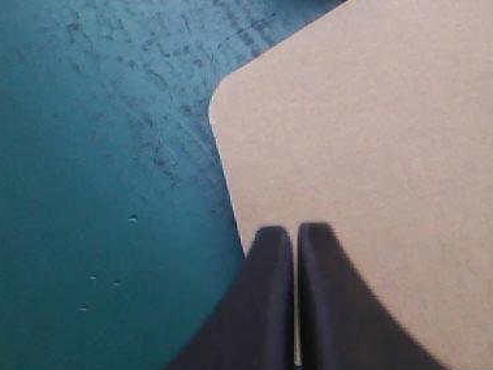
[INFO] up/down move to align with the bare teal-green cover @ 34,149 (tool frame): 5.0 centimetres down
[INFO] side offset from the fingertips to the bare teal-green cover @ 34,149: 11.4 centimetres to the left
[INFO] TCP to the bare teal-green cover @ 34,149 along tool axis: 16.4 centimetres
